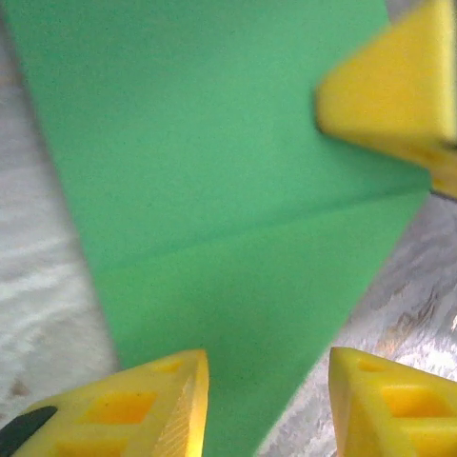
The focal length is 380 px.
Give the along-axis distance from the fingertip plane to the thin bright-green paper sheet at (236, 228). Around 26 millimetres.
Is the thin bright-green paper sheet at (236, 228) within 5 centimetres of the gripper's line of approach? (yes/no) Yes.
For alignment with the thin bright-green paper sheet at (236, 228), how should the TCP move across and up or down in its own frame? Left: 9 millimetres and up: 26 millimetres.
